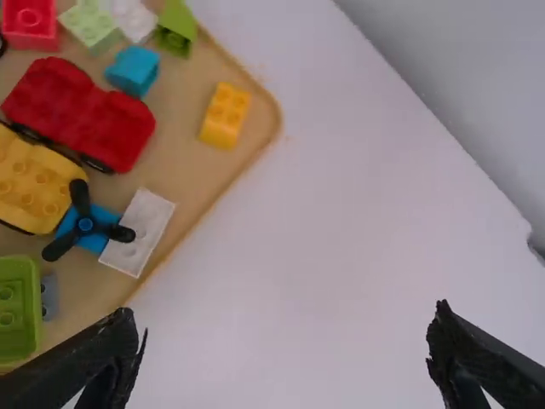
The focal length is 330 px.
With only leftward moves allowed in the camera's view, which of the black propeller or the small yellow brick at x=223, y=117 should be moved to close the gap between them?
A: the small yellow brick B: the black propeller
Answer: A
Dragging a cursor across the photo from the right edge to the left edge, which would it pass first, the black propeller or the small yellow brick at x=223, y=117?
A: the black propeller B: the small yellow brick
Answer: B
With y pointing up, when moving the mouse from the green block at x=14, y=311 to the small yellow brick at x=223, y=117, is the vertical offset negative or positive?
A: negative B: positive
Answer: B
